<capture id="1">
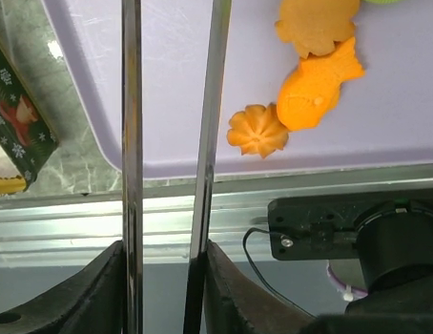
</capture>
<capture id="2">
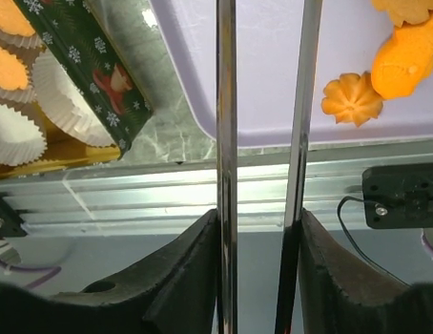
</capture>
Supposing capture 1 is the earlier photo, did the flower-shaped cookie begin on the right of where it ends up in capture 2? no
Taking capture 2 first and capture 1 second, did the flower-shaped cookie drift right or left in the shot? left
